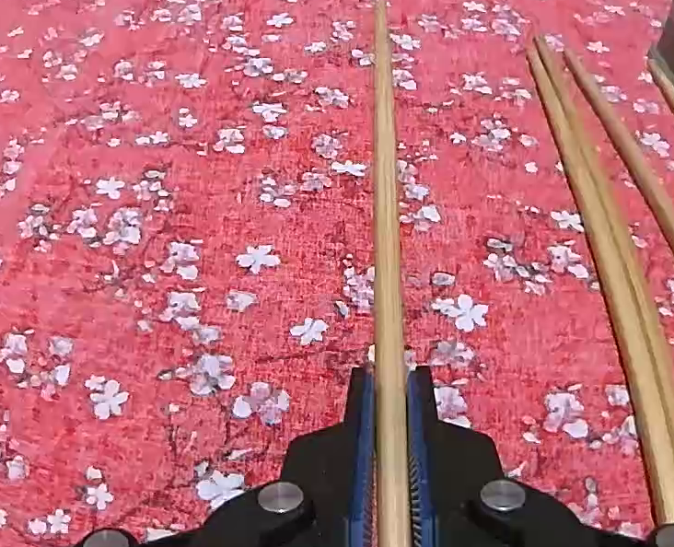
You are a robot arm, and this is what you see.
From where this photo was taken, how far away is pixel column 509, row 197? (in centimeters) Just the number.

16.7

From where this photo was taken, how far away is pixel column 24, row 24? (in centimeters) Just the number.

24.7

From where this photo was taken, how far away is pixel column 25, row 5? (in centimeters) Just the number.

26.0

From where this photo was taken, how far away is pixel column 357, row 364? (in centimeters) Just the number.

13.5

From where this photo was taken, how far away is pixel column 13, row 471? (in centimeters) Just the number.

11.7

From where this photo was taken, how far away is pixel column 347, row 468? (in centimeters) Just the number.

8.3

